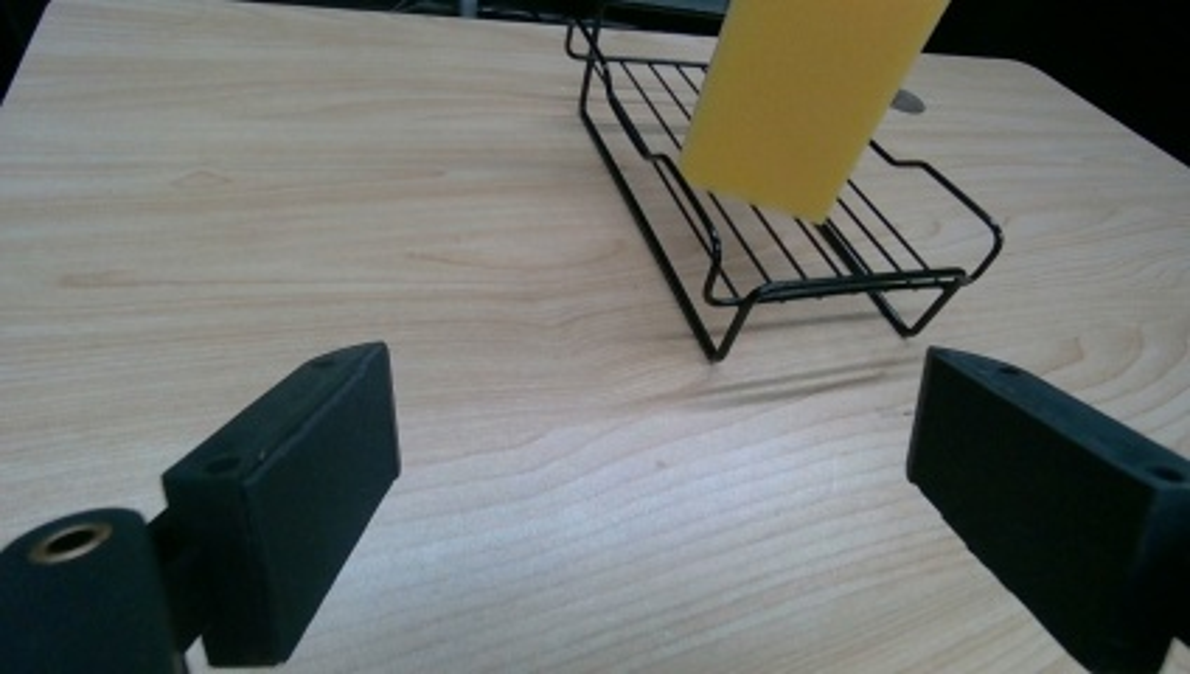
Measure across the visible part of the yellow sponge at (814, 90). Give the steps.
Actual span ≈ 6.9 cm
Edge pixels: (713, 57), (883, 114)
Span in the image = √((883 - 713)² + (114 - 57)²) = 179 px
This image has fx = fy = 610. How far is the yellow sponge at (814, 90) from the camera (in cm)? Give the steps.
Distance = focal length × actual span / span in the image = 610 × 6.9 / 179 = 23.5 cm
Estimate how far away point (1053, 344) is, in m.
0.309
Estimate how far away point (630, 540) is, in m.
0.194
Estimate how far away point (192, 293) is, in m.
0.220
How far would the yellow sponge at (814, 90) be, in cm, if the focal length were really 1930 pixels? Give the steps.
Distance = focal length × actual span / span in the image = 1930 × 6.9 / 179 = 74.4 cm
